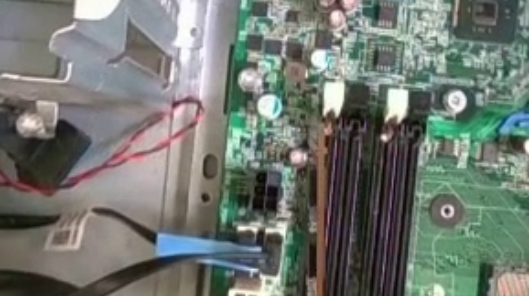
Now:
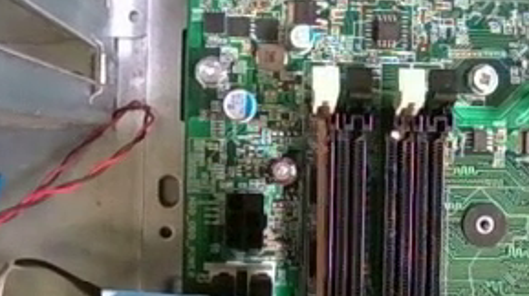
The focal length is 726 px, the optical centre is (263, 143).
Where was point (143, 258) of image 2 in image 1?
[187, 215]
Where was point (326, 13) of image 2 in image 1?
[339, 42]
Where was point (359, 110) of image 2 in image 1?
[357, 116]
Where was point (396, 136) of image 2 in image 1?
[384, 138]
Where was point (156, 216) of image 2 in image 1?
[199, 184]
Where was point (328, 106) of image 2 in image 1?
[334, 112]
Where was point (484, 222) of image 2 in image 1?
[447, 209]
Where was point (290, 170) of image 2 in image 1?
[302, 157]
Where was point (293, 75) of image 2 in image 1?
[311, 87]
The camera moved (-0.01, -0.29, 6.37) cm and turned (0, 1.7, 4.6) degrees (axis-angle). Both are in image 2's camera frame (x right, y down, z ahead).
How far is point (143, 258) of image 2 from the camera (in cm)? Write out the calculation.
Same point in image 1: (187, 215)
Lens distortion: small
With the camera's turn undone = (187, 215) rotated by (0, -1.7, -4.6) degrees = (171, 222)
Parallax in y = 222 - 258 = -36 px
Pixels from centre = 222 - 143 = 79 px
Depth = (focal length * move down - pixels from centre * move ahead) / parallax = (726 * (-0.29) - 79 * 6.37) / (-36) = (-210.54 - 503.23) / (-36) = -713.77 / (-36) = 19.8 cm
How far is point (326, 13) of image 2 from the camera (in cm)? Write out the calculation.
Same point in image 1: (339, 42)
Lens distortion: small
With the camera's turn undone = (339, 42) rotated by (0, -1.7, -4.6) degrees = (309, 37)
Parallax in y = 37 - 13 = 24 px
Pixels from centre = 37 - 143 = -106 px
Depth = (focal length * move down - pixels from centre * move ahead) / parallax = (726 * (-0.29) - (-106) * 6.37) / 24 = (-210.54 - (-675.22)) / 24 = 464.68 / 24 = 19.4 cm
